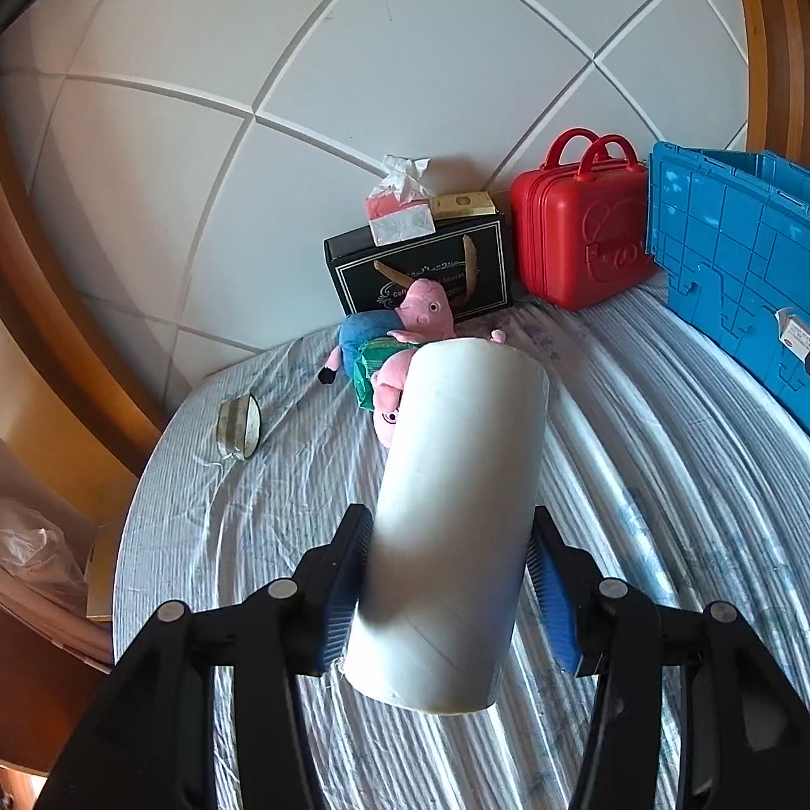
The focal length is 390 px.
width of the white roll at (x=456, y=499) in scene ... 0.041 m
